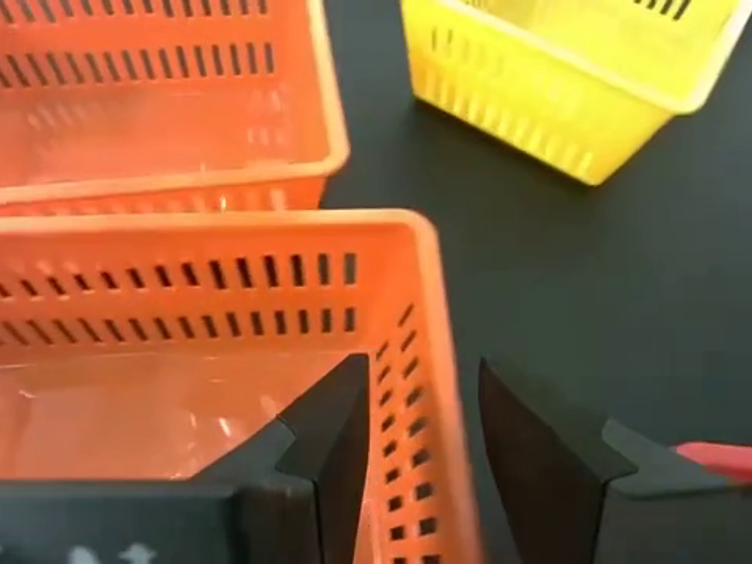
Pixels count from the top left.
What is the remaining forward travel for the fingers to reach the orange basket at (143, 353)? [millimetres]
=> 46mm.
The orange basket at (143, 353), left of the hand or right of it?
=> Left.
